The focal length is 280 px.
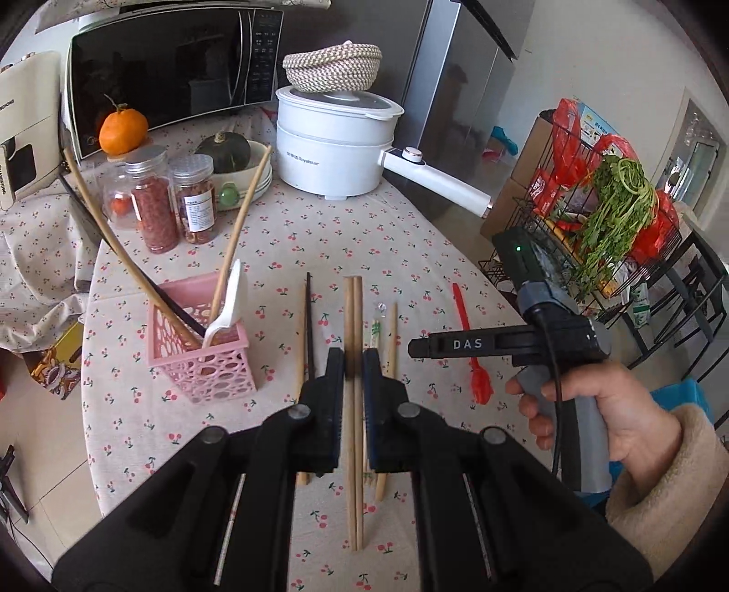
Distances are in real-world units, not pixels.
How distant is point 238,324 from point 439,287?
0.985 ft

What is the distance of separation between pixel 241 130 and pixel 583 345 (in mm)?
742

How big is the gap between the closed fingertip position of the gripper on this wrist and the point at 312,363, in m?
0.16

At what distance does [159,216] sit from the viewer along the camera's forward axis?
29.8 cm

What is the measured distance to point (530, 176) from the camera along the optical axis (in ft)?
2.88

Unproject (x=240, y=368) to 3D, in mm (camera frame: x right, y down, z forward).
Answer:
(-88, 65, 203)

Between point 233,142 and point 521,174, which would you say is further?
point 521,174

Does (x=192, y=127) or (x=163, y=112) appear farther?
(x=192, y=127)

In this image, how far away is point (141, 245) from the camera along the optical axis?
1.105 ft

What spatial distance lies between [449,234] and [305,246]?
2.696ft

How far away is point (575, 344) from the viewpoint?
5.01 inches

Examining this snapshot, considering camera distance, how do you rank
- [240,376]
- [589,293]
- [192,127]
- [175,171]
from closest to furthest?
[240,376]
[175,171]
[589,293]
[192,127]

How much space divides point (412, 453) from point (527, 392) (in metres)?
0.16

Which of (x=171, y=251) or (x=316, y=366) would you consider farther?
(x=171, y=251)

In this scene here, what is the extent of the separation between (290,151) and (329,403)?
45.1 cm

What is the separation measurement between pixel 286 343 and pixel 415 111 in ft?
1.83

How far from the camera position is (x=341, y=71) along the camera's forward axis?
1.145ft

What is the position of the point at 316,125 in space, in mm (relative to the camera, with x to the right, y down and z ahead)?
(-55, -251, 382)

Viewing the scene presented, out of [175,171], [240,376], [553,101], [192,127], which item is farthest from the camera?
[553,101]

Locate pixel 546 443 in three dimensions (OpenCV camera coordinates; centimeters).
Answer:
(14.5, 11.7, 14.6)

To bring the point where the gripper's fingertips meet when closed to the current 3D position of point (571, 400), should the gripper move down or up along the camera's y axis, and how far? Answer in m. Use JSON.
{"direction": "down", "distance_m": 0.043}

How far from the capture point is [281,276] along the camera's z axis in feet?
1.17

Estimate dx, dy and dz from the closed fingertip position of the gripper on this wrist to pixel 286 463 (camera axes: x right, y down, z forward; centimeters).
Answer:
(-1.6, 1.1, -7.1)

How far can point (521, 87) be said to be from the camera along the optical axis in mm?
1723

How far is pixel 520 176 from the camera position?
3.007ft

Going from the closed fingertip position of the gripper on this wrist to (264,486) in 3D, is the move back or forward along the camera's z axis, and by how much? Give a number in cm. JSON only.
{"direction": "back", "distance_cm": 8.0}

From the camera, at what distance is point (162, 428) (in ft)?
0.65
